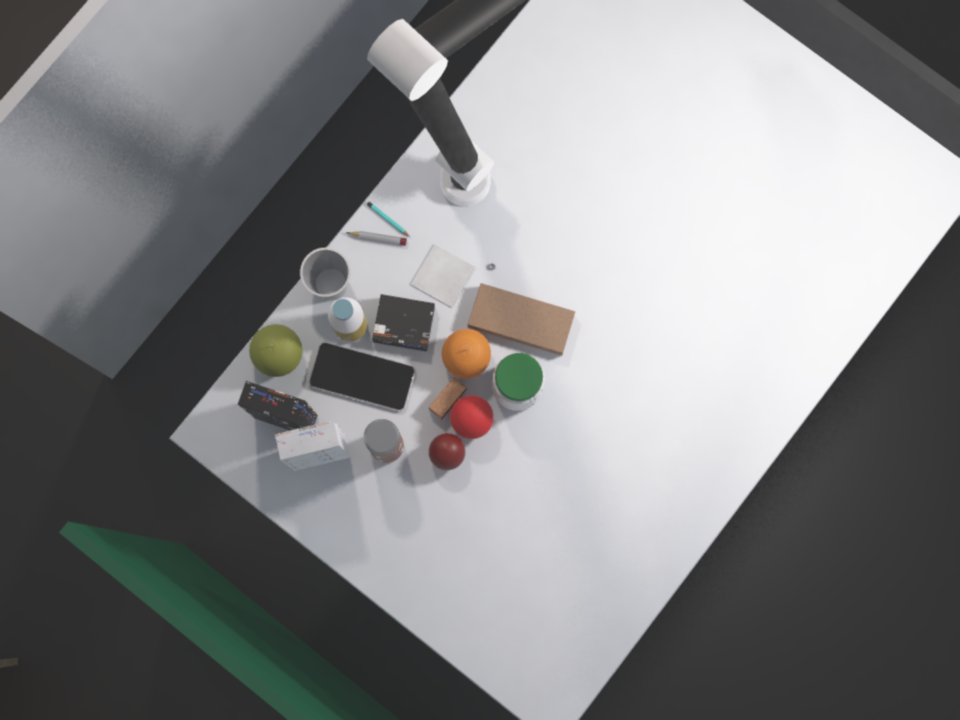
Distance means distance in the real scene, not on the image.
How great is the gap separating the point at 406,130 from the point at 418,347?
3.174 ft

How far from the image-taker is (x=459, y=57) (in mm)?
3148

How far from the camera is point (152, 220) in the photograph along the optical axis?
2629 mm

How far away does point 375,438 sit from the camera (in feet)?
7.042

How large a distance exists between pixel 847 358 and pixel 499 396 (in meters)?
0.552

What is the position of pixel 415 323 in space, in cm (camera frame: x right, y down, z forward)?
(-9.9, -5.6, 227.9)

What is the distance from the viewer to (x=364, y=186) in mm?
3102

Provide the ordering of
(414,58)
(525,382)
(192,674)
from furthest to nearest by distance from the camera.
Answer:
(192,674) > (525,382) > (414,58)

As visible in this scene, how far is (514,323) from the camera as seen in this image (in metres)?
2.283

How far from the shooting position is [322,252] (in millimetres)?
2251

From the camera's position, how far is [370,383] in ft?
7.501

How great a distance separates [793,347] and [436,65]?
0.918m

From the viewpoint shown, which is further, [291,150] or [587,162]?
[291,150]

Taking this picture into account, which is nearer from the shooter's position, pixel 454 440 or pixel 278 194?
pixel 454 440

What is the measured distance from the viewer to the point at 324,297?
2.250 meters

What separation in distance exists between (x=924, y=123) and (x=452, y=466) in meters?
0.920

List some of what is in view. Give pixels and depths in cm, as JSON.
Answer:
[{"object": "box", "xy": [521, 319], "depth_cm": 228.4}, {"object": "cup", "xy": [326, 273], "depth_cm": 231.8}]

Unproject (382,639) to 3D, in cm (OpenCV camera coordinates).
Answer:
(-19.4, 55.7, 295.2)
